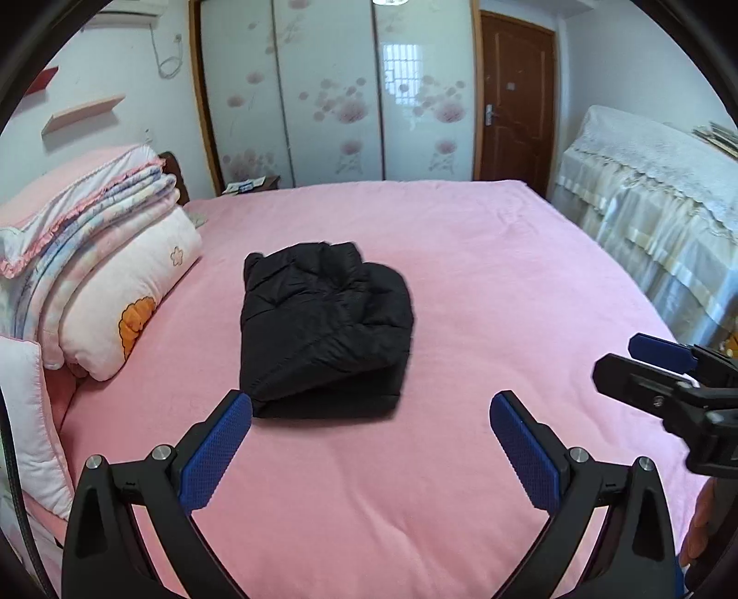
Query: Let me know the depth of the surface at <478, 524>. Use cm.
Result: 26.9cm from the camera.
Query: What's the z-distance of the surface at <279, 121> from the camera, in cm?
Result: Roughly 173.7cm from the viewpoint.
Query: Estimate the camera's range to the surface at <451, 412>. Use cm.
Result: About 40.3cm.
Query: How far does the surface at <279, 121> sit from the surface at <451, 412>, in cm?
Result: They're about 223.7cm apart.
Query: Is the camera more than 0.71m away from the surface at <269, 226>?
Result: Yes
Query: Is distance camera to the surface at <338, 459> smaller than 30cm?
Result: No
